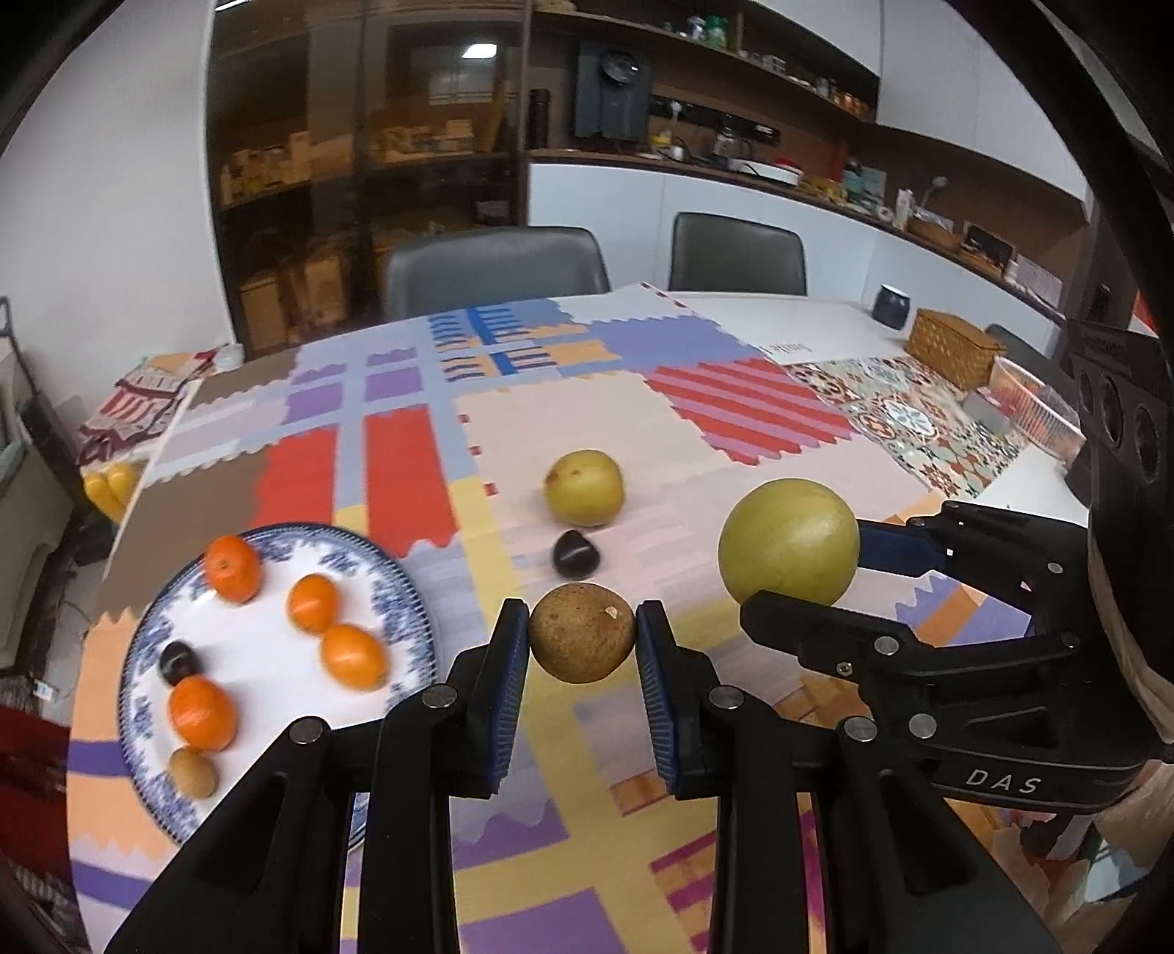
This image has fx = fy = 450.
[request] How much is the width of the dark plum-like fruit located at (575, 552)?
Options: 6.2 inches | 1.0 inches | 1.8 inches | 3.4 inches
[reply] 1.0 inches
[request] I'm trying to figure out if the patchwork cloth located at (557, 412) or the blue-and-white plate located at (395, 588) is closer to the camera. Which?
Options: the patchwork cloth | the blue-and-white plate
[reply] the blue-and-white plate
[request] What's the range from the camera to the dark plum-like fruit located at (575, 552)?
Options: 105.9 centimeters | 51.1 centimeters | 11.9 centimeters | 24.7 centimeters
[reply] 24.7 centimeters
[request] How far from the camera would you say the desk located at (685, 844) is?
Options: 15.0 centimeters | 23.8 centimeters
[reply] 15.0 centimeters
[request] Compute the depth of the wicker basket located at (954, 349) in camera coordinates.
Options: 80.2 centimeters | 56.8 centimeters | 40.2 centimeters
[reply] 56.8 centimeters
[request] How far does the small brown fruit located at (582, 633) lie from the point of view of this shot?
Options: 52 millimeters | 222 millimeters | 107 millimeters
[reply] 107 millimeters
